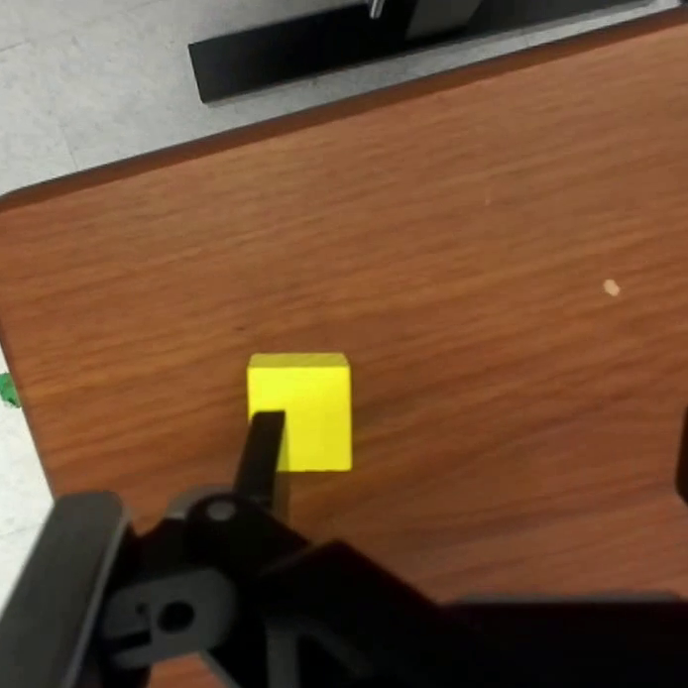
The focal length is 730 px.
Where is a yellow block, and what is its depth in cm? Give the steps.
Pixel: (297, 383)
Opposite edges: (298, 353), (300, 471)
Span in the image = sqrt((300 - 298)^2 + (471 - 353)^2) = 118 px
Physical span: about 3.8 cm
Depth = focal length * physical span / span in the image = 730 * 3.8 / 118 = 23.5 cm
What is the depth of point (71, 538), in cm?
10.4
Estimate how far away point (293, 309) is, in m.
0.237
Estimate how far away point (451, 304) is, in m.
0.239
